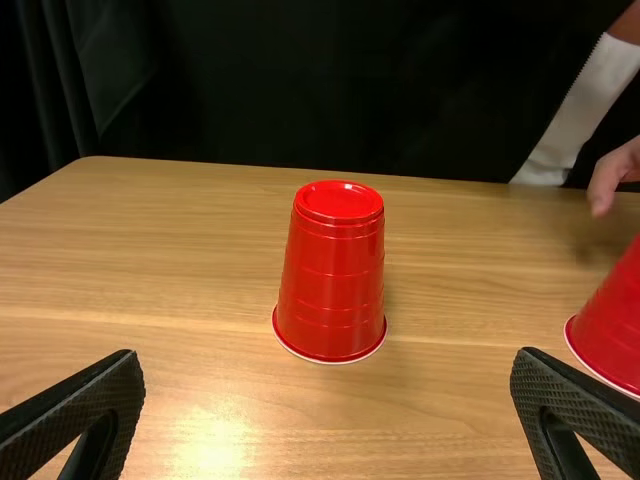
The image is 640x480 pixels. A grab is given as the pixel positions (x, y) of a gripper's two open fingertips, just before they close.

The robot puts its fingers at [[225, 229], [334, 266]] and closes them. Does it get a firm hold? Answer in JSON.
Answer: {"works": false, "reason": "slips"}

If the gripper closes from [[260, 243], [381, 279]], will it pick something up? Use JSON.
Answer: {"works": false, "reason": "slips"}

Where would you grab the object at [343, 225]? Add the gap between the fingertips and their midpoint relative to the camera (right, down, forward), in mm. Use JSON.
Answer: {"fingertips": [[272, 237], [398, 249]], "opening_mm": 88, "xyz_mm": [8, 4, 276]}

